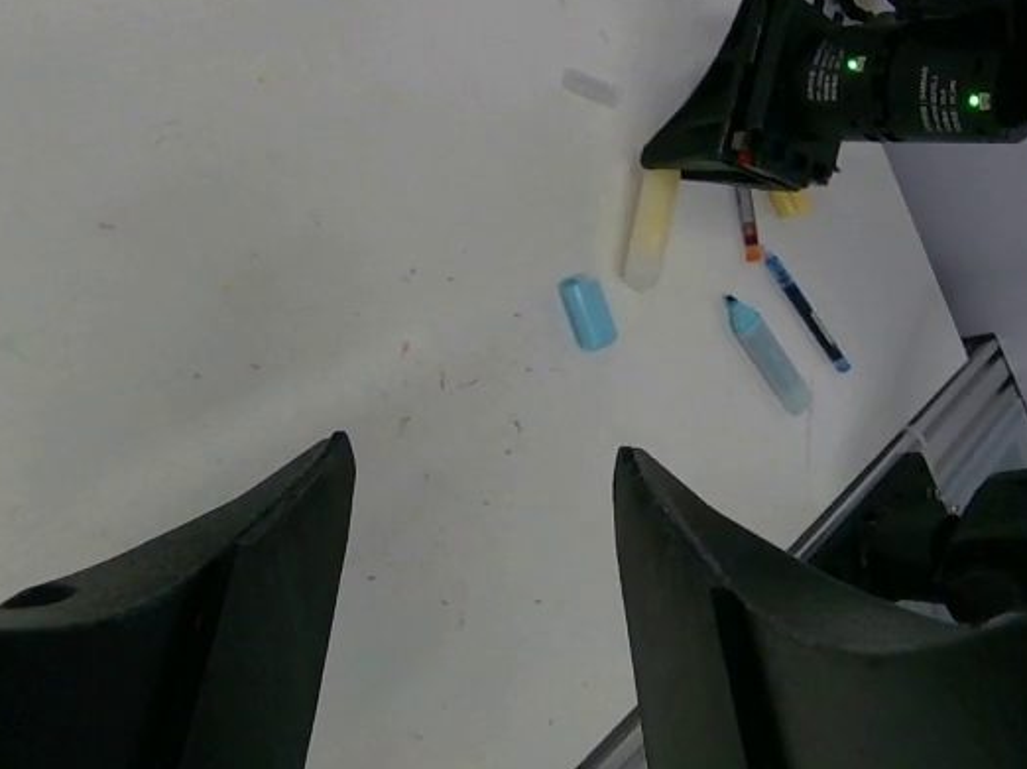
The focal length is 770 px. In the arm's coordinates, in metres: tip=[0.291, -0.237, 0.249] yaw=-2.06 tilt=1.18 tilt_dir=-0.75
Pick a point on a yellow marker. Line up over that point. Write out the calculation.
Yellow marker: at (660, 185)
Going straight down, the gripper lands at: (222, 504)
Offset right in the image ≈ 0.249 m
Offset up in the image ≈ 0.215 m
Image right, in the arm's axes = (cos(yaw), sin(yaw)) = (cos(-2.06), sin(-2.06)) = (-0.470, -0.883)
Image up, in the arm's axes = (-sin(yaw), cos(yaw)) = (0.883, -0.470)
Move = offset right × image right + offset up × image up = 0.249 × (-0.470, -0.883) + 0.215 × (0.883, -0.470) = (0.073, -0.321) m
New position = tip + move = (0.291, -0.237) + (0.073, -0.321) = (0.364, -0.558) m
Distance to move = √(0.073² + (-0.321)²) = 0.329 m
Lined up before the move (within 0.02 m)? 0.329 ≥ 0.02, so no
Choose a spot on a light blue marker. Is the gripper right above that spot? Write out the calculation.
Light blue marker: at (750, 329)
Going straight down, the gripper lands at: (222, 504)
Offset right in the image ≈ 0.334 m
Offset up in the image ≈ 0.132 m
Image right, in the arm's axes = (cos(yaw), sin(yaw)) = (cos(-2.06), sin(-2.06)) = (-0.470, -0.883)
Image up, in the arm's axes = (-sin(yaw), cos(yaw)) = (0.883, -0.470)
Move = offset right × image right + offset up × image up = 0.334 × (-0.470, -0.883) + 0.132 × (0.883, -0.470) = (-0.040, -0.357) m
New position = tip + move = (0.291, -0.237) + (-0.040, -0.357) = (0.251, -0.594) m
Distance to move = √((-0.040)² + (-0.357)²) = 0.359 m
Lined up (within 0.02 m)? 0.359 ≥ 0.02, so no
